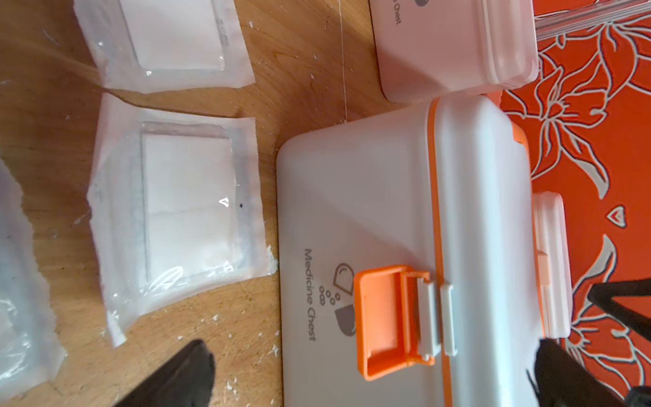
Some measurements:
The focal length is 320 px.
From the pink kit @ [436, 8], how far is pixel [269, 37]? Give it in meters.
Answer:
My estimate is 0.172 m.
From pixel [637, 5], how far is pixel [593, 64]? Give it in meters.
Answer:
My estimate is 0.131 m.
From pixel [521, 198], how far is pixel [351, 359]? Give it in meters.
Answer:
My estimate is 0.141 m.
